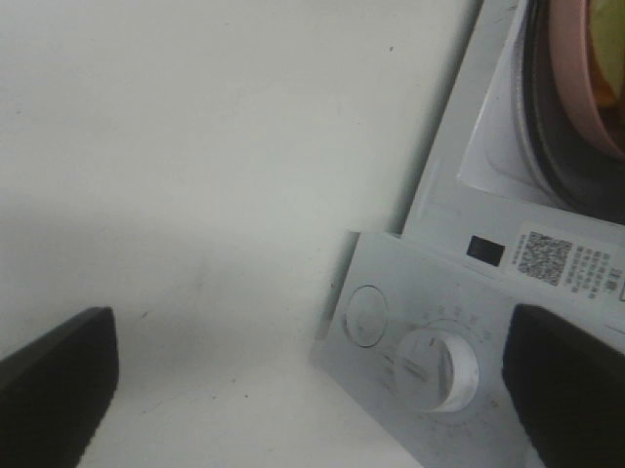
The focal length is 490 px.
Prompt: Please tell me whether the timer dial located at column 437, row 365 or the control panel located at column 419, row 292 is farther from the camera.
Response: the control panel

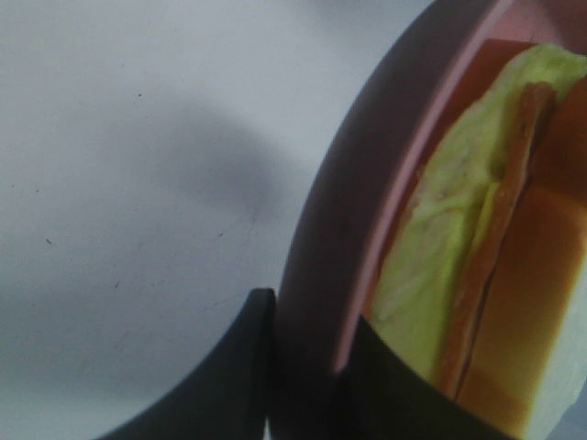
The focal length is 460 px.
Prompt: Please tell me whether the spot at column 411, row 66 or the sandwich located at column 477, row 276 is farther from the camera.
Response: the sandwich located at column 477, row 276

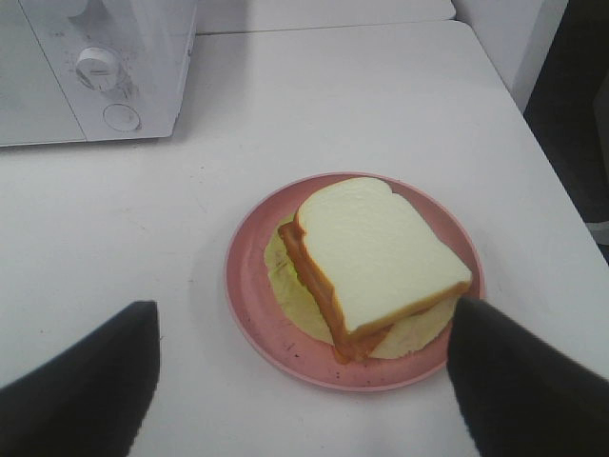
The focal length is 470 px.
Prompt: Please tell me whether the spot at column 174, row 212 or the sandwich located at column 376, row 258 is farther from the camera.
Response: the spot at column 174, row 212

